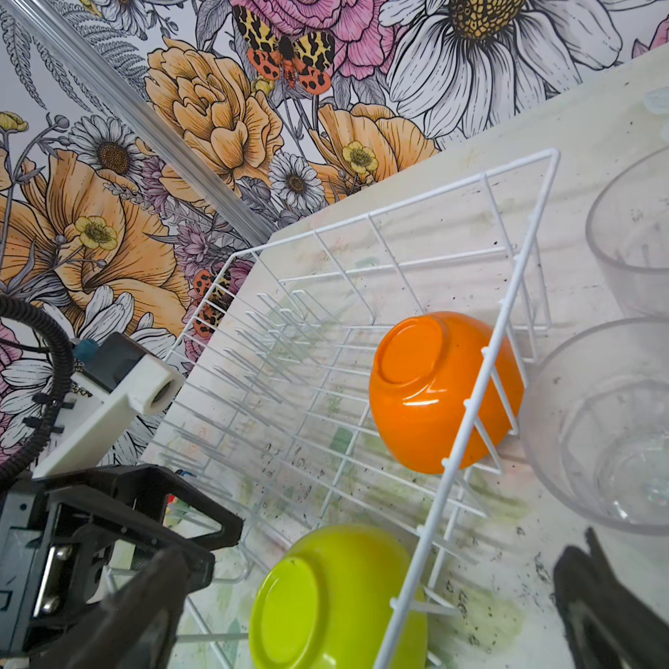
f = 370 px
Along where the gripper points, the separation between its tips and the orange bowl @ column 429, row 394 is 5.2 in.
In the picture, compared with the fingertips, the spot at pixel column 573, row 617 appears lower.
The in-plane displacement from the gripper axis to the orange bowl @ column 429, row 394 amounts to 1.5 in right and 1.4 in down.
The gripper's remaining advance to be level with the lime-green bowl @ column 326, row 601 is 2.2 in.
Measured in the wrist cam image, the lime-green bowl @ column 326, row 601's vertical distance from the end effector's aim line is 4.1 in down.
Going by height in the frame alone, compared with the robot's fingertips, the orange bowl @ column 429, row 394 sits higher.
